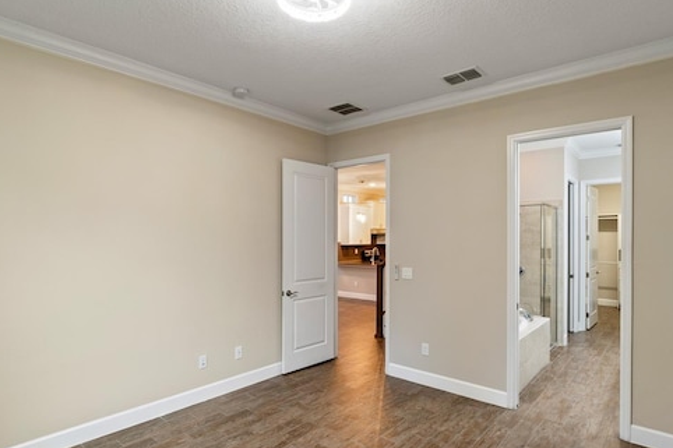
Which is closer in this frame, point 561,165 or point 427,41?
point 427,41

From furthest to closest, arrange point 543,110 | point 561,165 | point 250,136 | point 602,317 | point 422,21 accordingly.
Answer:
point 602,317
point 561,165
point 250,136
point 543,110
point 422,21

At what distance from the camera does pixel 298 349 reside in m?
4.28

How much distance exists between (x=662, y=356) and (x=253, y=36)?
359 centimetres

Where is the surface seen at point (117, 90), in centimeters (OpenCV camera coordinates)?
(-169, -103, 307)

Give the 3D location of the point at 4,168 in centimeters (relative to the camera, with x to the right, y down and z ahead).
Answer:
(-213, -35, 253)

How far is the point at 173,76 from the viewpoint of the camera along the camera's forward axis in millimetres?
3319

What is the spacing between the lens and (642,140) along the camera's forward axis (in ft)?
9.09

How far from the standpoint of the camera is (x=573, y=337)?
5.60 m

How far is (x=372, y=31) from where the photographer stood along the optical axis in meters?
2.62

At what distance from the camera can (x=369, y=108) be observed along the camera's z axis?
13.5ft

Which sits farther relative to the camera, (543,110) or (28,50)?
(543,110)

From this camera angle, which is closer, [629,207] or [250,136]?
[629,207]

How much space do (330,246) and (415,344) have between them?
4.94 feet

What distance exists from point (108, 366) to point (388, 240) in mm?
2796

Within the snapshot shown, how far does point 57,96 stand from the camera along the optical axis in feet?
9.08

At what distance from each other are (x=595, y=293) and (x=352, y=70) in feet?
19.4

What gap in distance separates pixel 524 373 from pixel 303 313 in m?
2.36

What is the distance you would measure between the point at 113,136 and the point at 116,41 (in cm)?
67

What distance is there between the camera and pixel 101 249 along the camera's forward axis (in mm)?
2920

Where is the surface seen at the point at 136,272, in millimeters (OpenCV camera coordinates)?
(-1606, 399, 3103)

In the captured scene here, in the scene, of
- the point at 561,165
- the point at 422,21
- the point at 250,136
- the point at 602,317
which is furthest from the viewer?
the point at 602,317

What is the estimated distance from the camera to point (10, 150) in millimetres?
2558
